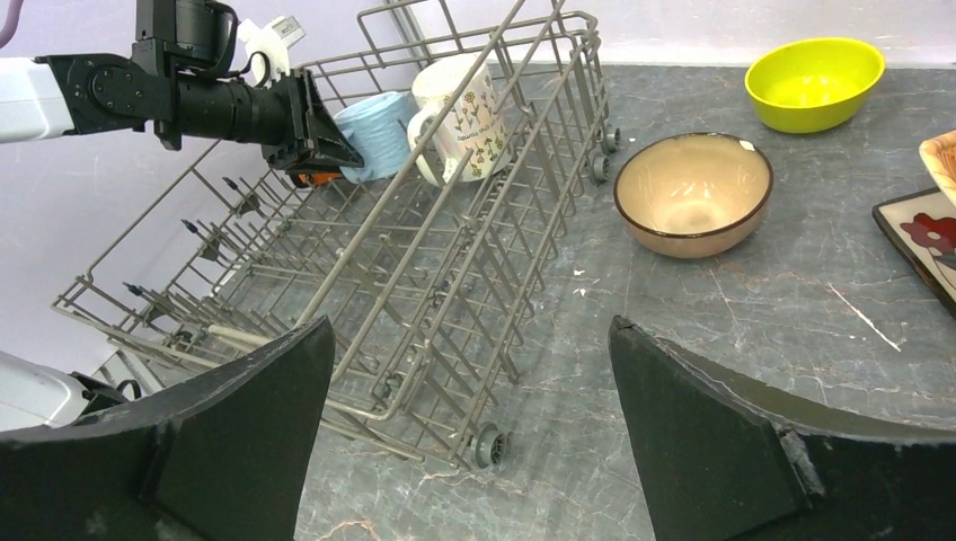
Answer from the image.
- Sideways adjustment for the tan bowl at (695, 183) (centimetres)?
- 21.4 cm right
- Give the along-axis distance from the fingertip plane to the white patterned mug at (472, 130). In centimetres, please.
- ~37.4 cm
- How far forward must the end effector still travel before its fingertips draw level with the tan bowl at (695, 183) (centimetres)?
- ~28.3 cm
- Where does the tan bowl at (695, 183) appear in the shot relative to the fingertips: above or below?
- above
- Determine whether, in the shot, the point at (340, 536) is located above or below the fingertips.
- below
